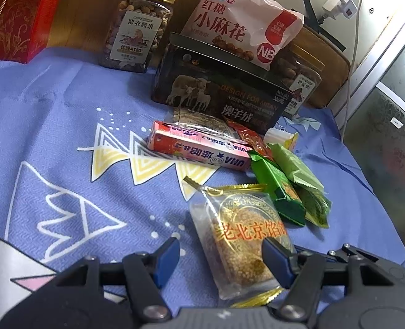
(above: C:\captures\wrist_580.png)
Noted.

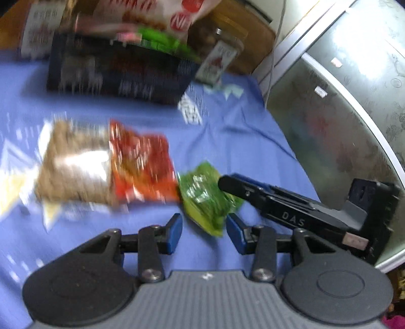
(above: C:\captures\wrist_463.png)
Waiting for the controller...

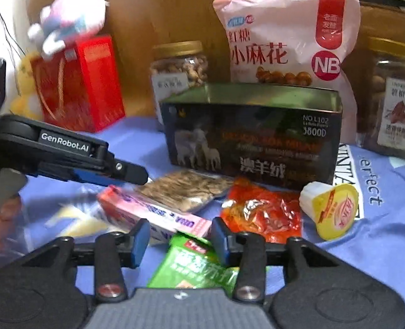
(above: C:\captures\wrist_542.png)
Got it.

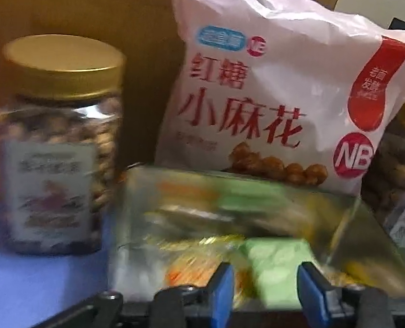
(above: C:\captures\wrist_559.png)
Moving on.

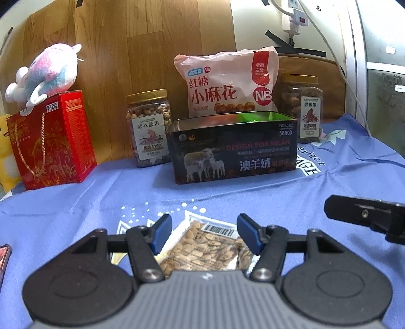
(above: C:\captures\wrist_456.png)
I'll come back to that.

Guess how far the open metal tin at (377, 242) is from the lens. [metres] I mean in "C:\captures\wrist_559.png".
Roughly 0.264 m.

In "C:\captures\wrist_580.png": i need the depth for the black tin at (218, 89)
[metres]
The camera is 0.318 m from the black tin at (218, 89).

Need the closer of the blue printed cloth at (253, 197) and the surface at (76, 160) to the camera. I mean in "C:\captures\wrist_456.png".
Pretty sure it's the blue printed cloth at (253, 197).

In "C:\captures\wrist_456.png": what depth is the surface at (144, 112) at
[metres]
Around 0.350 m.

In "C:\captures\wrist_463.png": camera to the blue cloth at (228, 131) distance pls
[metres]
It's 0.310 m away.

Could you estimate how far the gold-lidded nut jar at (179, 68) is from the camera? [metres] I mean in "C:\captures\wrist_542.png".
0.358 m, roughly.

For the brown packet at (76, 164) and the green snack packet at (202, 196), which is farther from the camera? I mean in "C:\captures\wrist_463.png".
The green snack packet is the more distant one.

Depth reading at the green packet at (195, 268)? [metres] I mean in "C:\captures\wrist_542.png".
Around 0.120 m.

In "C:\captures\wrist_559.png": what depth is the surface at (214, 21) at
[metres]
Looks like 0.253 m.

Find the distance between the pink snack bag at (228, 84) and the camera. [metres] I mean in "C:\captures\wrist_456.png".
I'd say 0.365 m.

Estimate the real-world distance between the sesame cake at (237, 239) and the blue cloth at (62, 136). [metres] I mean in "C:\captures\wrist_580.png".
It's about 0.174 m.

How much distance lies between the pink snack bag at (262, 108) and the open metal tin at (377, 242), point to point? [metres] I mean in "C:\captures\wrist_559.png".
My estimate is 0.145 m.

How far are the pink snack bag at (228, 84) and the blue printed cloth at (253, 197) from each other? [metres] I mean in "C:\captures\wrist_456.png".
About 0.257 m.

